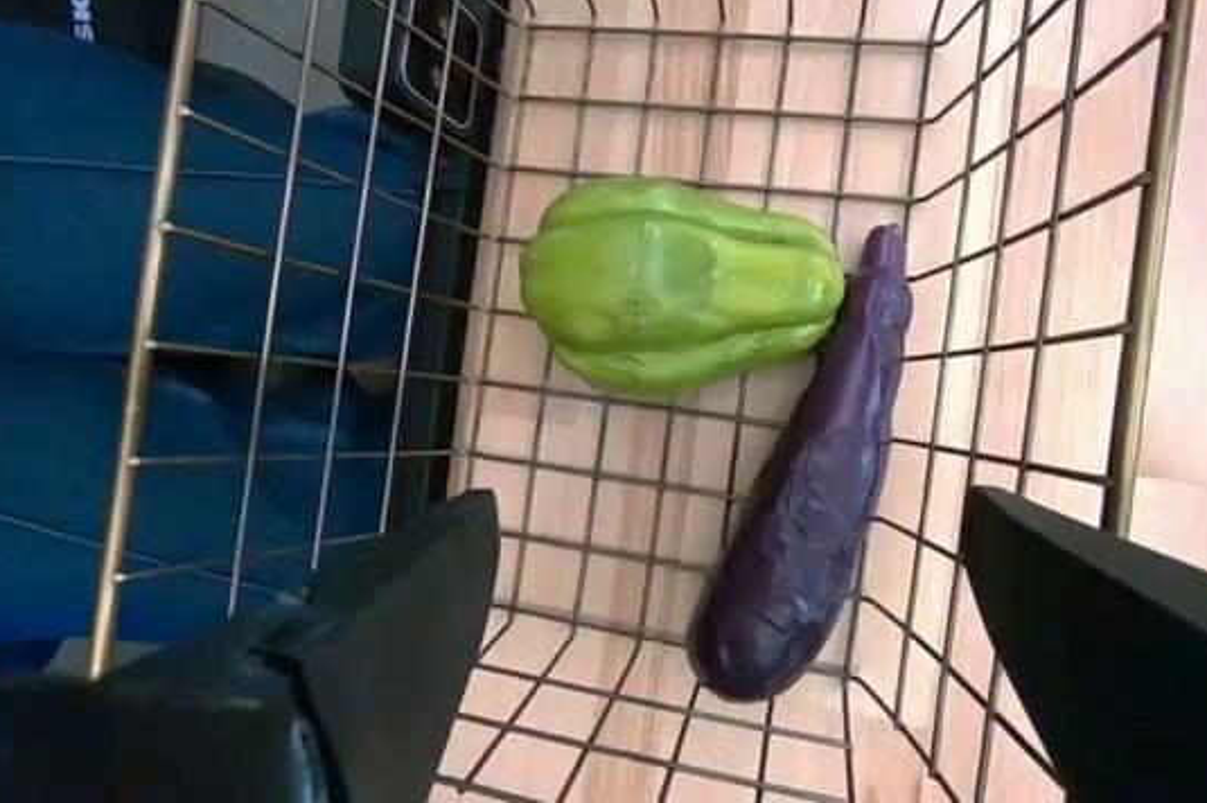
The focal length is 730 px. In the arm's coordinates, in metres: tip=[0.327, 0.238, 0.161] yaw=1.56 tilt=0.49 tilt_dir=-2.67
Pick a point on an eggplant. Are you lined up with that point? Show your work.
Eggplant: at (811, 508)
Going straight down, the gripper lands at: (787, 483)
Offset right in the picture ≈ 0.007 m
Offset up in the picture ≈ -0.007 m
Picture right, in the arm's axes = (cos(yaw), sin(yaw)) = (cos(1.56), sin(1.56)) = (0.011, 1.000)
Picture up, in the arm's axes = (-sin(yaw), cos(yaw)) = (-1.000, 0.011)
Move = offset right · picture right + offset up · picture up = 0.007 · (0.011, 1.000) + (-0.007) · (-1.000, 0.011) = (0.007, 0.007) m
Goal = tip + move = (0.327, 0.238) + (0.007, 0.007) = (0.334, 0.245) m
Distance to move = √(0.007² + 0.007²) = 0.010 m
Lined up (within 0.02 m)? 0.010 < 0.02, so yes
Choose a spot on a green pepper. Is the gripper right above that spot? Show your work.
Green pepper: at (675, 287)
Going straight down, the gripper lands at: (787, 483)
Offset right in the picture ≈ -0.032 m
Offset up in the picture ≈ 0.060 m
Picture right, in the arm's axes = (cos(yaw), sin(yaw)) = (cos(1.56), sin(1.56)) = (0.011, 1.000)
Picture up, in the arm's axes = (-sin(yaw), cos(yaw)) = (-1.000, 0.011)
Move = offset right · picture right + offset up · picture up = -0.032 · (0.011, 1.000) + 0.060 · (-1.000, 0.011) = (-0.060, -0.031) m
Goal = tip + move = (0.327, 0.238) + (-0.060, -0.031) = (0.267, 0.207) m
Distance to move = √((-0.060)² + (-0.031)²) = 0.068 m
Lined up (within 0.02 m)? 0.068 ≥ 0.02, so no
